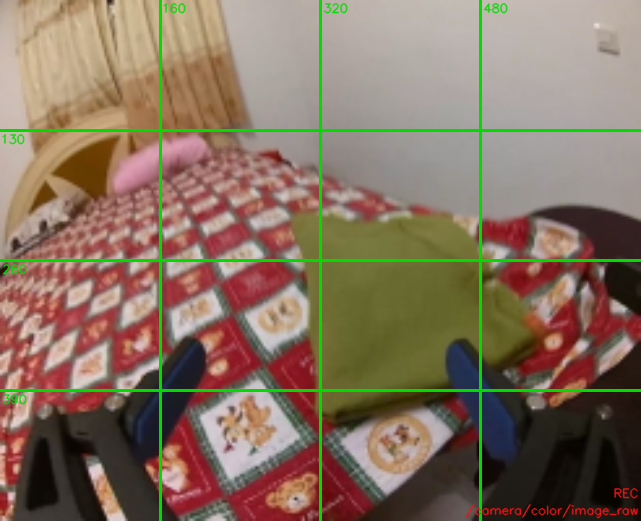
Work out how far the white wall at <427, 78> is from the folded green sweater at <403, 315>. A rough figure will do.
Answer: roughly 130 cm
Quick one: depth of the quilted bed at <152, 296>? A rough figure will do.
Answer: Somewhere near 40 cm.
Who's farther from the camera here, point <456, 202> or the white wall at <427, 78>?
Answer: Point <456, 202>, it's more distant.
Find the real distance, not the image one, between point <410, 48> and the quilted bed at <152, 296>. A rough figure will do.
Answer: About 141 cm apart.
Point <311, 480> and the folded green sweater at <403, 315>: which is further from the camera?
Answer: The folded green sweater at <403, 315> is more distant.
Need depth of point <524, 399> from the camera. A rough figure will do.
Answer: About 6 cm from the camera.
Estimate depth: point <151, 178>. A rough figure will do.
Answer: Somewhere near 120 cm.
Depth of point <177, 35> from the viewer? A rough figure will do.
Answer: 127 cm or so.
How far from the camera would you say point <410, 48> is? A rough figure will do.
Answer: About 105 cm from the camera.
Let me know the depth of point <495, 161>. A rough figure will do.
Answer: Point <495, 161> sits about 103 cm away.
